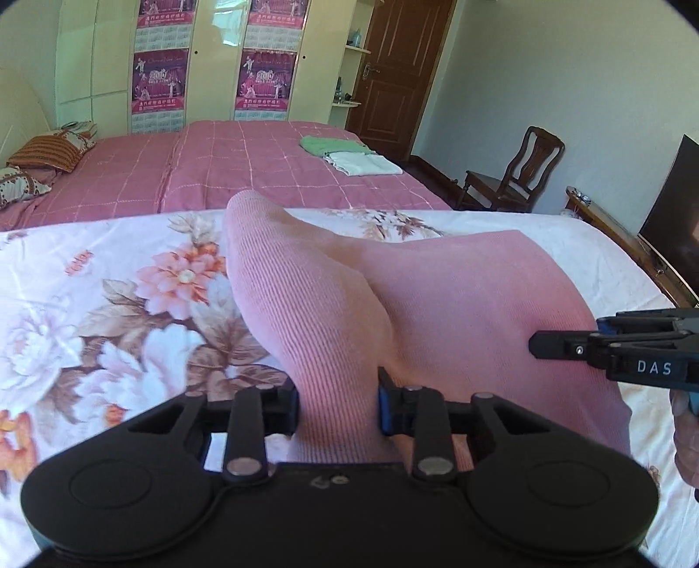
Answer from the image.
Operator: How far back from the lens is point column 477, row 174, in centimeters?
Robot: 220.9 cm
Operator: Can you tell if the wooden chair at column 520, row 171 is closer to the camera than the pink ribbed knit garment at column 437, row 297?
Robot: no
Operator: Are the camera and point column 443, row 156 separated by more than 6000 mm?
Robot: no
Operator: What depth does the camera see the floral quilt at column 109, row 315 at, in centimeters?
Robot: 21.3 cm
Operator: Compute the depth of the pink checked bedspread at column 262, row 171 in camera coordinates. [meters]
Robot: 1.055 m
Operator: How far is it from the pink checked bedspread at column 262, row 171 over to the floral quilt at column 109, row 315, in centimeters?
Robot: 96.0 cm
